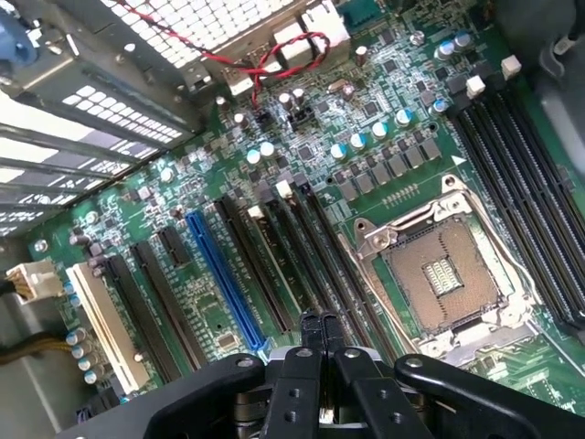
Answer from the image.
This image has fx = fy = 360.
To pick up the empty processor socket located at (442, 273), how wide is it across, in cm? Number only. 4.8
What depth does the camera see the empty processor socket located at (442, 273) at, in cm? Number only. 20.7
